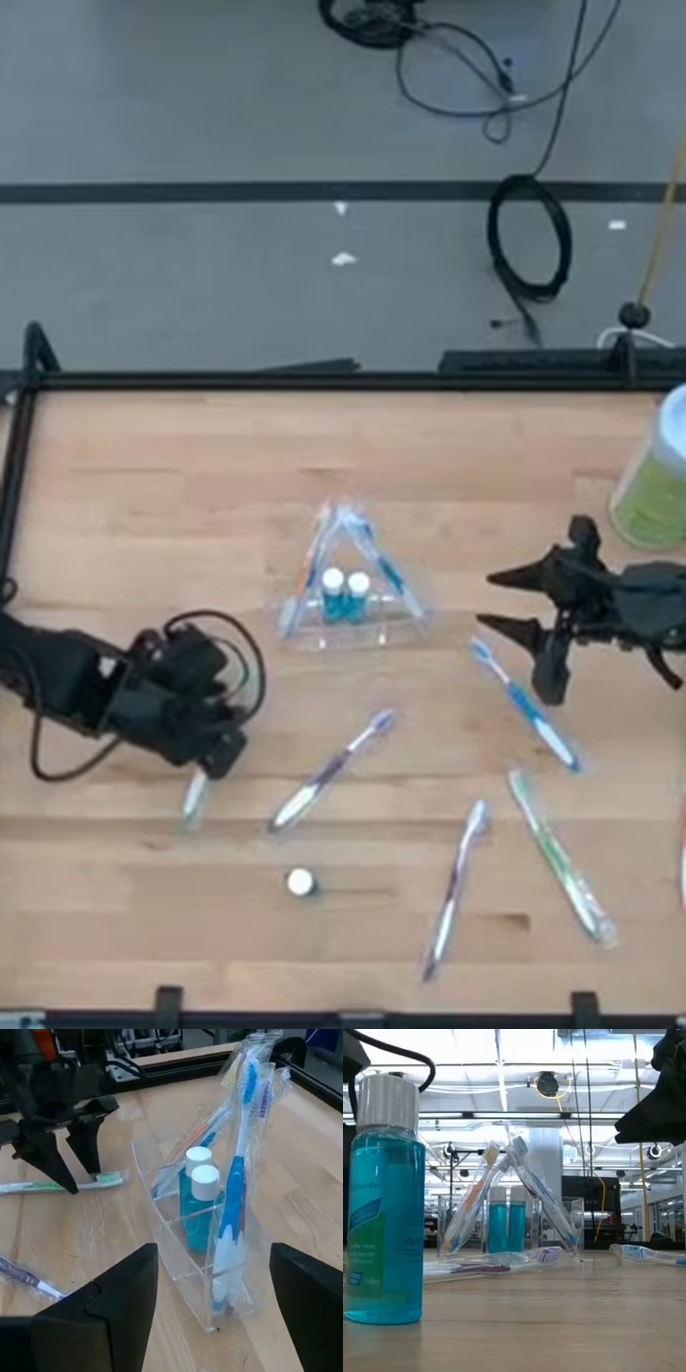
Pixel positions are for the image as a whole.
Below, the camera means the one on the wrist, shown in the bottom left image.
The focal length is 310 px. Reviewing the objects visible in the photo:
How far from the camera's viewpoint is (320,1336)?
0.073 meters

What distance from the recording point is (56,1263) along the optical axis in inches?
12.41

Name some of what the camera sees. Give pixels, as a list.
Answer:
- holder (202, 1248)

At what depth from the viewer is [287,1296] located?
3.55 inches

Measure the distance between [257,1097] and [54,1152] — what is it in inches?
9.60

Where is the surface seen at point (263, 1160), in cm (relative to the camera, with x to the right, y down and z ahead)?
(12.5, -5.4, 41.2)

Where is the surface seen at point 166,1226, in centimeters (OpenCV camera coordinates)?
(-0.5, 2.7, 32.4)

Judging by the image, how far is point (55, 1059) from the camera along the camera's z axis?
31.4 centimetres

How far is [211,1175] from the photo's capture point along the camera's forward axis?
25.3cm

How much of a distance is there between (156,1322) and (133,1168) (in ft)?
0.729

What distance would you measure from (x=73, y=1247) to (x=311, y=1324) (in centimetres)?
28.7

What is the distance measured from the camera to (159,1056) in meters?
0.741

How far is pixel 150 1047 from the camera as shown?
81.17 inches

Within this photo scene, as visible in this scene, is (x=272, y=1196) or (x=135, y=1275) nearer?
(x=135, y=1275)

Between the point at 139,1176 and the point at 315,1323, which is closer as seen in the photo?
the point at 315,1323

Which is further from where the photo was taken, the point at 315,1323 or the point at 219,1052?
the point at 219,1052

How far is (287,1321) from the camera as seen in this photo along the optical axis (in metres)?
0.091

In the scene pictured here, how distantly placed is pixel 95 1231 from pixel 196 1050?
1.911 ft
